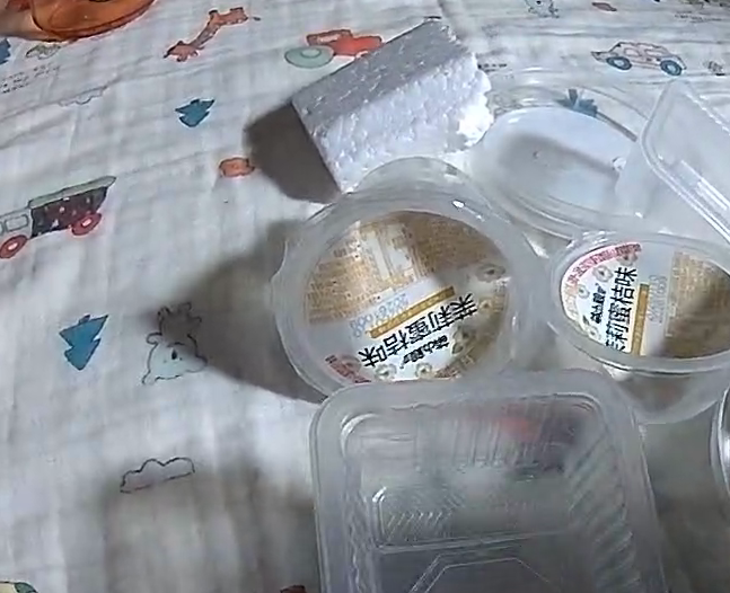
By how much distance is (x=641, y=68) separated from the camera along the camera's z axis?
0.323 meters

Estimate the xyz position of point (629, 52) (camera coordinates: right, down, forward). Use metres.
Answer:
(0.129, -0.134, 0.332)

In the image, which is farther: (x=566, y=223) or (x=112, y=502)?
(x=566, y=223)

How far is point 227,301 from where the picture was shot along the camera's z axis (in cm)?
21.9

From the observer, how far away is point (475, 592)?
4.95 inches

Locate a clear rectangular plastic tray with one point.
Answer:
[511,583]

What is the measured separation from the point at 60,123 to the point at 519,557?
25.6cm

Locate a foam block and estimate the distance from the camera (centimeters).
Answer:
[398, 104], 23.1 centimeters

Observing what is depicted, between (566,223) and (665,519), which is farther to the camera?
(566,223)

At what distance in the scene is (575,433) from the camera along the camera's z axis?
0.135 metres

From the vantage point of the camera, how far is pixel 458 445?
0.138 metres

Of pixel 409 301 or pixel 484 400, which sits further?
pixel 409 301

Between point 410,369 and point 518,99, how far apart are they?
0.157 m

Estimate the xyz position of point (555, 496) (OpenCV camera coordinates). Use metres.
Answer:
(0.039, 0.041, 0.135)

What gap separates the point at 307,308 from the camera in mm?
176

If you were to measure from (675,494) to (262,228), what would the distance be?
0.522 ft

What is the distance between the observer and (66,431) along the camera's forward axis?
190 millimetres

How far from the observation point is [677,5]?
14.98 inches
